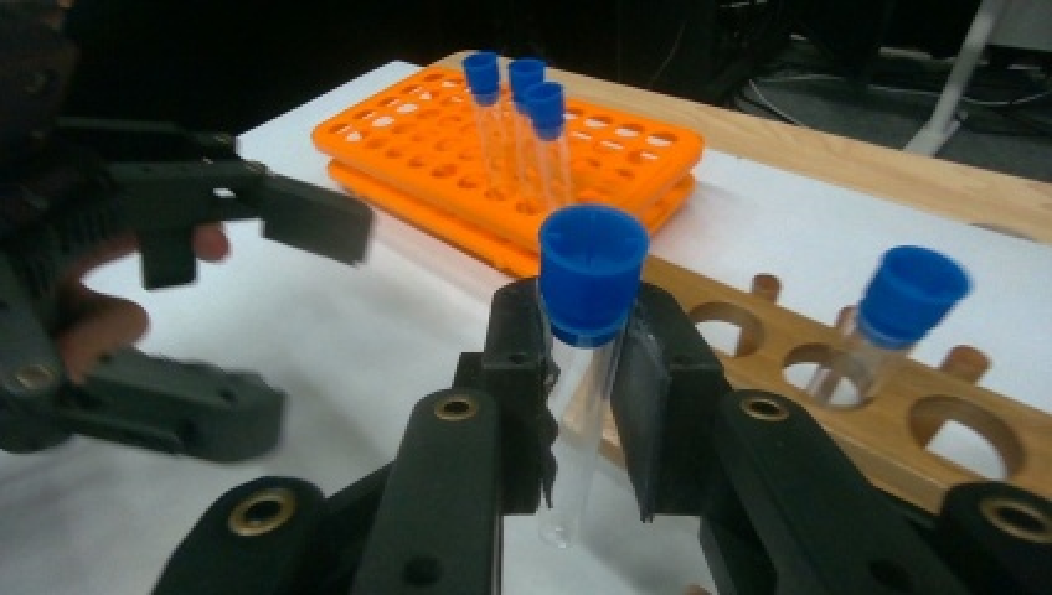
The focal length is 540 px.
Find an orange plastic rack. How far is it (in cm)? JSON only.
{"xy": [400, 142], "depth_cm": 34.9}
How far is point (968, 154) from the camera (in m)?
1.368
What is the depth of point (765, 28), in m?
1.753
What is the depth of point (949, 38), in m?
1.678
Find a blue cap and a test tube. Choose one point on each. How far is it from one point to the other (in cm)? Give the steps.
Blue cap: pixel (594, 236), depth ≈ 7.8 cm
Test tube: pixel (919, 286), depth ≈ 11.1 cm
Difference across the image ≈ 7.2 cm
Depth difference = 11.1 - 7.8 = 3.3 cm
Total distance = √(difference across the image² + depth difference²) = √(7.2² + 3.3²) = 7.9 cm
